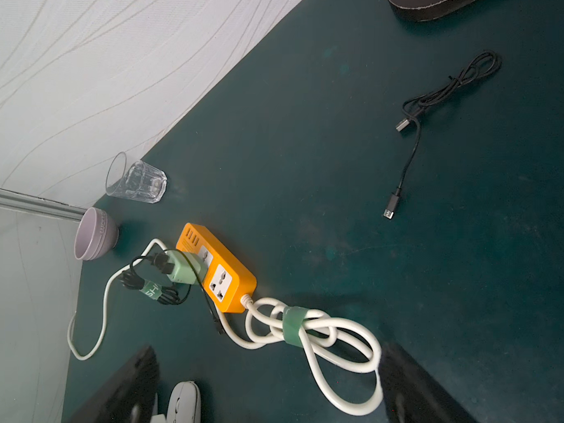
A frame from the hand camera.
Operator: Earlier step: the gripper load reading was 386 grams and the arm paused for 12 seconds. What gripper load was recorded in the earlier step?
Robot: The recorded gripper load was 386 grams.
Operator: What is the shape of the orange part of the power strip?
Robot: It is an elongated rectangular block.
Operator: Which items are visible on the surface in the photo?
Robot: Power strip, cables, clear glass, pale cup
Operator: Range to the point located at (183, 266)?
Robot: 35.1 cm
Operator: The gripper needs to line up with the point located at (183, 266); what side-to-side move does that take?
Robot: left 10.5 cm
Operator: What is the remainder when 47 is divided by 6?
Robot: The remainder is 5.
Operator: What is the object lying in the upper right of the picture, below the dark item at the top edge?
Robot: It is a black cable, partly bundled, with a connector at each end.
